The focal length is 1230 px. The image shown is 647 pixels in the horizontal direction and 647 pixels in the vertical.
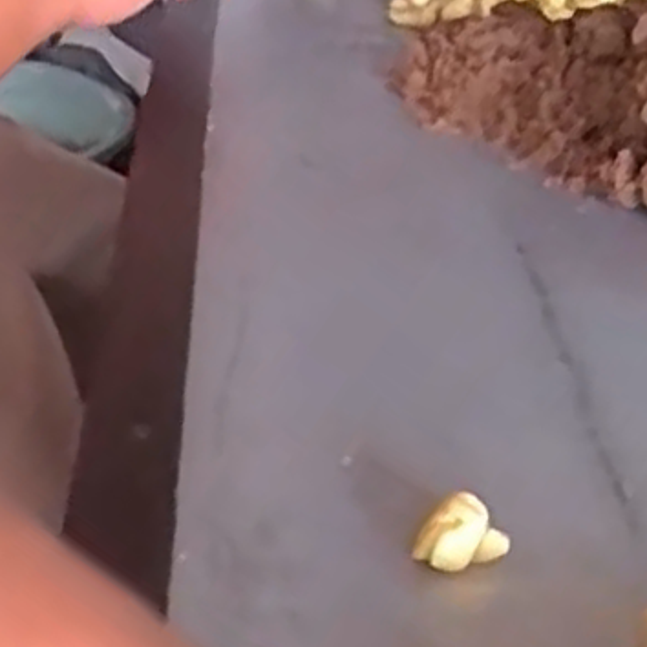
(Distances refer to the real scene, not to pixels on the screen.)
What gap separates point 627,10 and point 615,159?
0.101 metres

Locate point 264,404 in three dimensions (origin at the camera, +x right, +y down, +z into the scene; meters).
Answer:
(-0.022, 0.030, 0.454)

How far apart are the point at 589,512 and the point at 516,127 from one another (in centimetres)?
34.2

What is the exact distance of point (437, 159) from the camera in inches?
27.91

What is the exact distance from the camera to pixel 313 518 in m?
0.408

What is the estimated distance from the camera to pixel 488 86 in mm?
753

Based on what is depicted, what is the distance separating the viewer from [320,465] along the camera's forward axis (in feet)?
1.409

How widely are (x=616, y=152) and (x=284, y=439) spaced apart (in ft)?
0.936

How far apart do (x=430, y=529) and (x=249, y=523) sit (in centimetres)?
6.2

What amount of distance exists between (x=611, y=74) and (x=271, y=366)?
32.5 centimetres

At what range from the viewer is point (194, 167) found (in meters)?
0.648

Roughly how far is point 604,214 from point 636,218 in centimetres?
1.7

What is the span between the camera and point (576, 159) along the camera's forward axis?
0.675 meters

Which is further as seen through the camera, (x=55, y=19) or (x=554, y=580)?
(x=55, y=19)

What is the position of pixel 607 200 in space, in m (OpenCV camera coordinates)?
(0.150, -0.065, 0.649)

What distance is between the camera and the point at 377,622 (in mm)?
378

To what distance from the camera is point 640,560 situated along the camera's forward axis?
0.402m

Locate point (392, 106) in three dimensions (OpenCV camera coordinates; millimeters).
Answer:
(42, -131, 759)

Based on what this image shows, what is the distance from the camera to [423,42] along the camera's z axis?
79.0 cm
